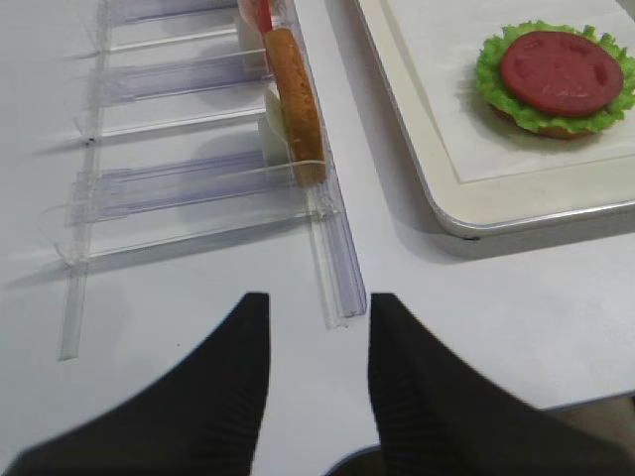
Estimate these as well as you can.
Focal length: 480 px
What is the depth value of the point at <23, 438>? That's 26.3 cm.
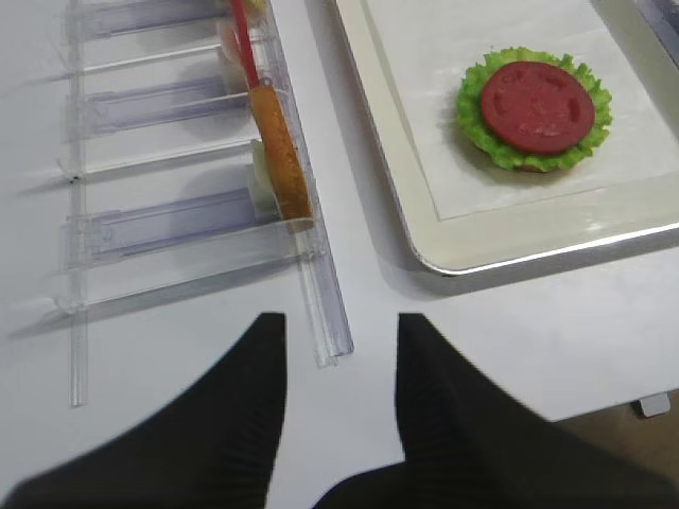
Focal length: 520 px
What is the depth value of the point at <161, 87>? That's 44.5 cm.
